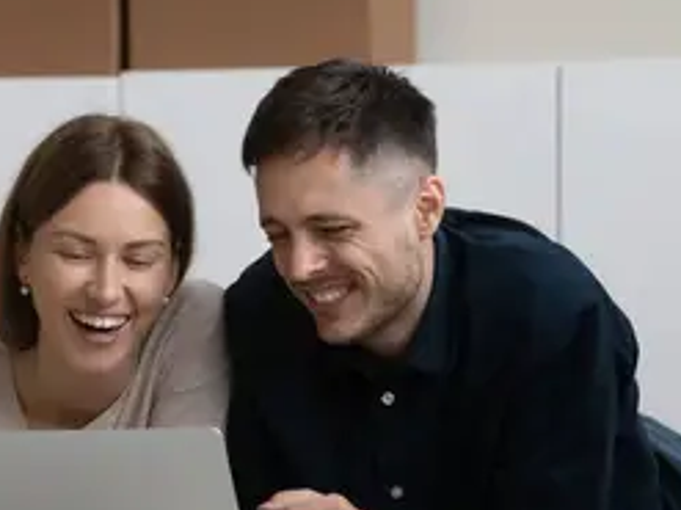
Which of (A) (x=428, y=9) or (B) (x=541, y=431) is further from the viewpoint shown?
(A) (x=428, y=9)

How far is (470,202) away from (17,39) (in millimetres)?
669

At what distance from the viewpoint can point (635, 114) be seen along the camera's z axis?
3671 millimetres

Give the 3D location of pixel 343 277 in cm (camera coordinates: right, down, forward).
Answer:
(0, 2, 275)

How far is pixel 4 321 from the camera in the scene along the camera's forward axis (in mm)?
2898

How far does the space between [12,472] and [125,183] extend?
1.94 ft

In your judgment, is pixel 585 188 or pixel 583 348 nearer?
pixel 583 348

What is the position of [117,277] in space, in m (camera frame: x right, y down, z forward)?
(-0.22, 0.02, 2.78)

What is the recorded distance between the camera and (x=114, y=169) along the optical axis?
2813 millimetres

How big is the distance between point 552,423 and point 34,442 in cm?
64

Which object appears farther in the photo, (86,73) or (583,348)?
(86,73)

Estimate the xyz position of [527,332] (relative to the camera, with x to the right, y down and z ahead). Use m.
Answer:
(0.18, 0.07, 2.74)

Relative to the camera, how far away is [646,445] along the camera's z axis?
2.88 metres

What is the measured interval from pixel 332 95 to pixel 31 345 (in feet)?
1.34

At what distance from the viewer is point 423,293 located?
280 cm

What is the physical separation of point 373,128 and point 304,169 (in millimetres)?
82

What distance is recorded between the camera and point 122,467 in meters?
2.24

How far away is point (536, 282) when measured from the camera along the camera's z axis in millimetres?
2778

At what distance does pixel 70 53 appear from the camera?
152 inches

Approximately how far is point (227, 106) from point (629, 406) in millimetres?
1054

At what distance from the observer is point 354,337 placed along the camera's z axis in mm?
2746
